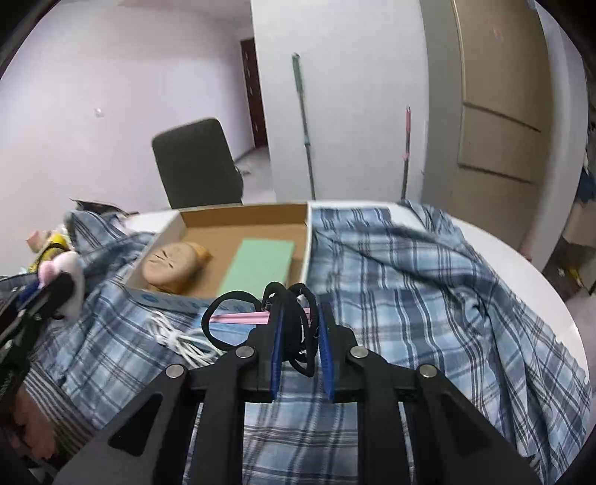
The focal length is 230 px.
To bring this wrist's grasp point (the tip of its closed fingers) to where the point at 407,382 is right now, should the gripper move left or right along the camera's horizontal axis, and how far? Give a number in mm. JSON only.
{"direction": "right", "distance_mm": 37}

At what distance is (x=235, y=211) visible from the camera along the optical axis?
14.58 inches

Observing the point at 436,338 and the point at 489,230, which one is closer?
the point at 436,338

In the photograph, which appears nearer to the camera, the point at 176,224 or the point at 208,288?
the point at 208,288

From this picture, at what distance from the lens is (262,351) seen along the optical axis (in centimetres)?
8.1

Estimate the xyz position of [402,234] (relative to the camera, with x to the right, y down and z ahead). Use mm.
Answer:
(147, -20, 295)

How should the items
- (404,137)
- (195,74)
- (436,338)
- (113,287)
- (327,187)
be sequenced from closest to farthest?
(436,338)
(113,287)
(404,137)
(327,187)
(195,74)

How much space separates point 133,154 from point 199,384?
2.22 metres

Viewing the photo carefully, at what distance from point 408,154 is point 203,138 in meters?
0.93

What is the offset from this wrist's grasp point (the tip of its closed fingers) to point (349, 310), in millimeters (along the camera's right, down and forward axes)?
(55, 29, 106)

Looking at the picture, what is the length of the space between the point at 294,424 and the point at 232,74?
4.10 m

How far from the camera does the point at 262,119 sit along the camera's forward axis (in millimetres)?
3605

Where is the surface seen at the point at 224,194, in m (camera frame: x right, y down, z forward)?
(-0.393, -0.293, 1.167)

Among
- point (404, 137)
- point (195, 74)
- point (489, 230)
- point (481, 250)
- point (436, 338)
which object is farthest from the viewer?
point (195, 74)

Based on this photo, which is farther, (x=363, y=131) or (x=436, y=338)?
(x=363, y=131)

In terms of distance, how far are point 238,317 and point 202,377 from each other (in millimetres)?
72

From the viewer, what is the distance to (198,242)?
0.36 metres

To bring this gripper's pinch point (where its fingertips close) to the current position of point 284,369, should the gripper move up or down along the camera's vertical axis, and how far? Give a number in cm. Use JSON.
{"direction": "down", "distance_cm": 7.5}

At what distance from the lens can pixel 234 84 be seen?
9.544ft

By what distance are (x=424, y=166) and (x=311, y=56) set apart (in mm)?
921

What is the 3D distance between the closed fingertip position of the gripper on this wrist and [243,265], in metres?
0.15

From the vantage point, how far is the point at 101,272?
285 millimetres

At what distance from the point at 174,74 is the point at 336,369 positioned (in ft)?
9.43

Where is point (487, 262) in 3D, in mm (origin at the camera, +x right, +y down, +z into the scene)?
(274, 20, 246)

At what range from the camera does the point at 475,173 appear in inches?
26.73

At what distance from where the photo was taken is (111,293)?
262 mm

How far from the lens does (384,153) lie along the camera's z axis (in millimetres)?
1192
